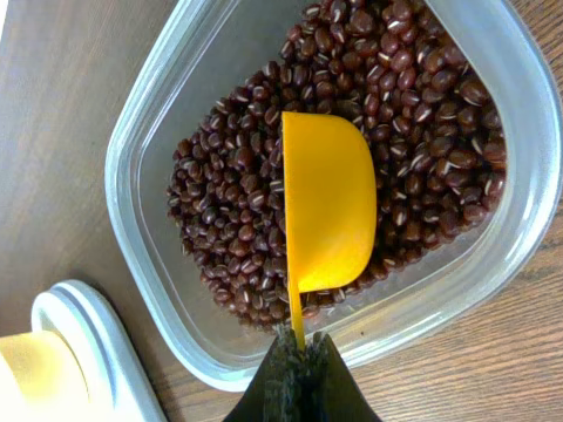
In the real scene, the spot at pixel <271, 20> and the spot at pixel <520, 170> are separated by 3.7 inches, point to point.
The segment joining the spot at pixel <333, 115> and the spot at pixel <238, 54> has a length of 1.6 inches.
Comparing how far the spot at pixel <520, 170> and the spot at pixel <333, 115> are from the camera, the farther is the spot at pixel <333, 115>.
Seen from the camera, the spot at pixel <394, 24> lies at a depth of 4.3 inches.
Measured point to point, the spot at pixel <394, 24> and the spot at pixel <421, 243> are 2.6 inches apart.
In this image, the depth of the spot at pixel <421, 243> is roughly 4.7 inches.
